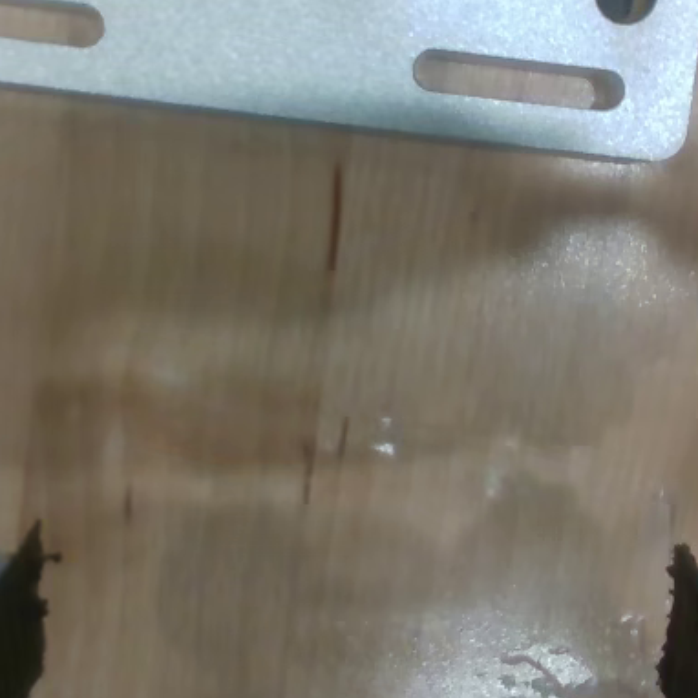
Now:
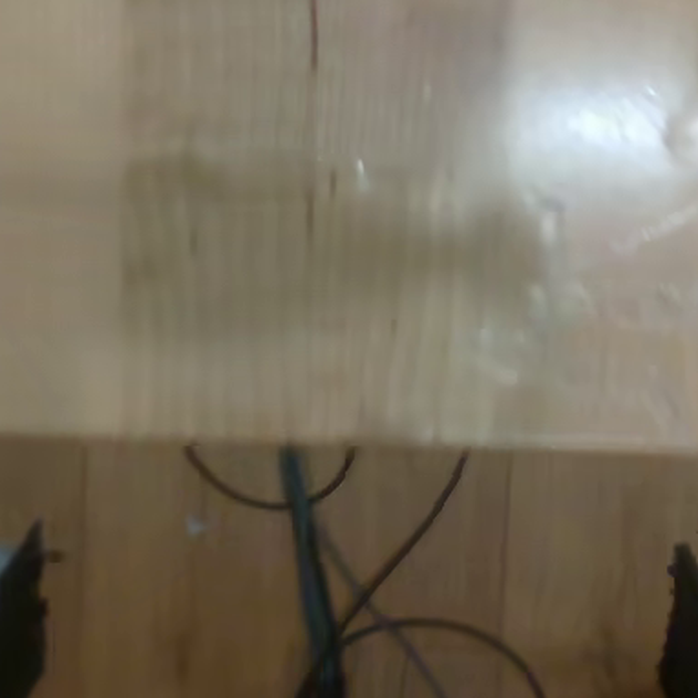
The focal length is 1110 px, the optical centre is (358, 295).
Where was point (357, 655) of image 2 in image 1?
out of view
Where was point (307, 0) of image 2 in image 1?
[330, 174]
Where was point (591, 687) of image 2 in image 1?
out of view
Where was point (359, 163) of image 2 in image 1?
[383, 409]
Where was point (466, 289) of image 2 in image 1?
[521, 600]
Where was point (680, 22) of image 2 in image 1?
out of view
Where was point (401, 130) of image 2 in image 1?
[448, 368]
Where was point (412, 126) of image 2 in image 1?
[465, 364]
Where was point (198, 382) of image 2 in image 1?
out of view
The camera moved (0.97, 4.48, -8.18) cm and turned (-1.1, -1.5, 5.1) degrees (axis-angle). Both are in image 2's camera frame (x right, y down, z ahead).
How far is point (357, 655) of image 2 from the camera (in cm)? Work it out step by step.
Same point in image 1: out of view, so can't triangulate
Depth by eye ≈ 77.8 cm
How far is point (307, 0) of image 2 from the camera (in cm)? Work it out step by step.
Same point in image 1: (330, 174)
Lens distortion: small
Without the rotation = (330, 174) rotated by (1.1, 1.5, -5.1) degrees = (347, 154)
Parallax in y = 154 − 0 = 154 px
Pixels from centre = 154 − 295 = -141 px
Depth = (focal length × move down − pixels from centre × move ahead) ÷ parallax = (1110 × 4.48 − (-141) × (-8.18)) ÷ 154 = (4972.8 − 1153.38) ÷ 154 = 3819.42 ÷ 154 = 24.8 cm
